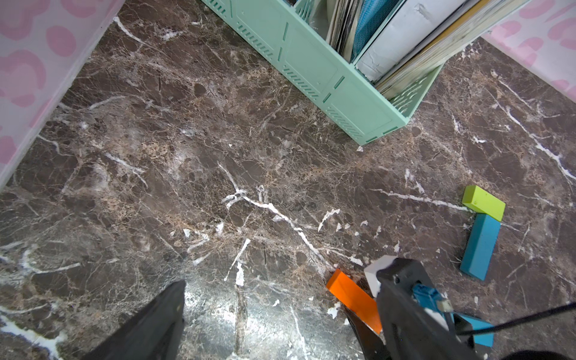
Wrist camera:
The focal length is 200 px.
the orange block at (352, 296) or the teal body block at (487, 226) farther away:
The teal body block
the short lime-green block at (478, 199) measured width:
0.034 metres
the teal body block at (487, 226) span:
0.091 metres
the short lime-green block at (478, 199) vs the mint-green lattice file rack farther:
The short lime-green block
